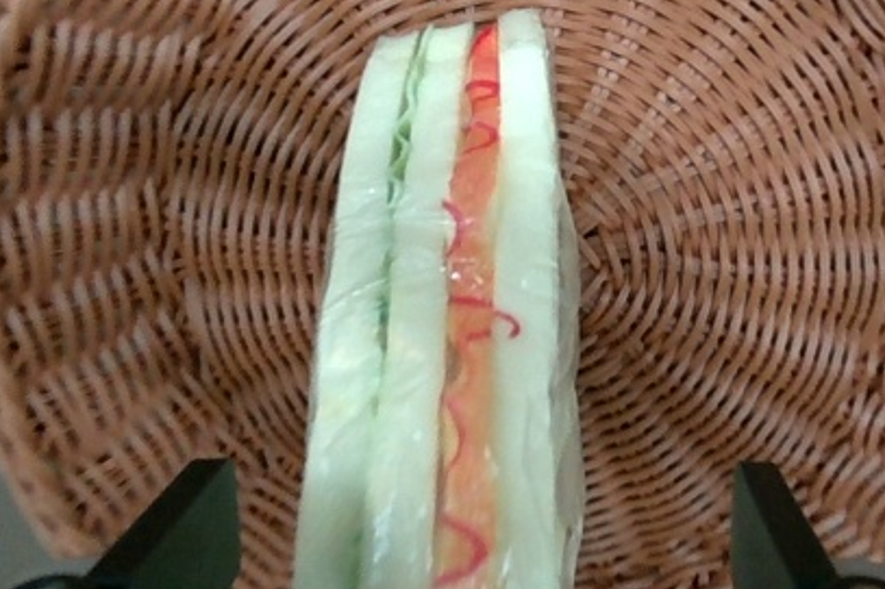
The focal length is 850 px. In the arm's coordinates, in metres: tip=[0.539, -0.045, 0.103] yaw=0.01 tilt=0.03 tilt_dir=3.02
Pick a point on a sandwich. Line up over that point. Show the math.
Sandwich: pixel (442, 392)
Where the gripper would land: (491, 474)
Gap right in the picture ~ -0.009 m
Gap up in the picture ~ 0.016 m
Picture right, in the arm's axes = (cos(yaw), sin(yaw)) = (cos(0.01), sin(0.01)) = (1.000, 0.010)
Picture up, in the arm's axes = (-sin(yaw), cos(yaw)) = (-0.010, 1.000)
Move = gap right * picture right + gap up * picture up = -0.009 * (1.000, 0.010) + 0.016 * (-0.010, 1.000) = (-0.009, 0.016) m
Target = tip + move = (0.539, -0.045) + (-0.009, 0.016) = (0.530, -0.029) m
Distance to move = sqrt((-0.009)**2 + 0.016**2) = 0.018 m
Already lined up (within 0.02 m)? 0.018 < 0.02, so yes
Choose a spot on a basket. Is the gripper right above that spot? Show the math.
Basket: pixel (831, 107)
Where the gripper would land: (491, 474)
Gap right in the picture ~ 0.090 m
Gap up in the picture ~ 0.065 m
Picture right, in the arm's axes = (cos(yaw), sin(yaw)) = (cos(0.01), sin(0.01)) = (1.000, 0.010)
Picture up, in the arm's axes = (-sin(yaw), cos(yaw)) = (-0.010, 1.000)
Move = gap right * picture right + gap up * picture up = 0.090 * (1.000, 0.010) + 0.065 * (-0.010, 1.000) = (0.089, 0.066) m
Target = tip + move = (0.539, -0.045) + (0.089, 0.066) = (0.628, 0.021) m
Distance to move = sqrt(0.089**2 + 0.066**2) = 0.111 m
Lined up (within 0.02 m)? 0.111 >= 0.02, so no
